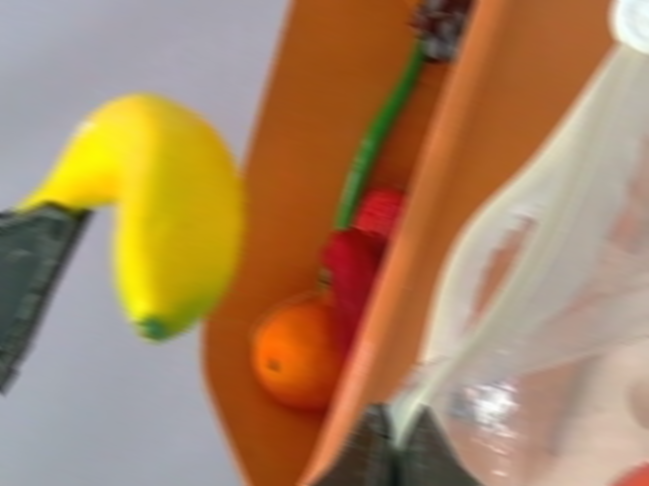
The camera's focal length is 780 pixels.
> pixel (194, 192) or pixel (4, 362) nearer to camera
pixel (194, 192)
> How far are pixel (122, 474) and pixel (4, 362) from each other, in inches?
approximately 21.1 inches
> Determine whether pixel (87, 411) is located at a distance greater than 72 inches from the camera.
no
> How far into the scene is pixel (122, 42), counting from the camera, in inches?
approximately 30.9 inches
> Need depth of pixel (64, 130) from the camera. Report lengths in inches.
approximately 30.5 inches
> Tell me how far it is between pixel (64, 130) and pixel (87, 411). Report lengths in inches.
approximately 10.8 inches
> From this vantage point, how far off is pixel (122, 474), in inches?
approximately 31.7 inches
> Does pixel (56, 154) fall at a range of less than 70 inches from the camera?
yes
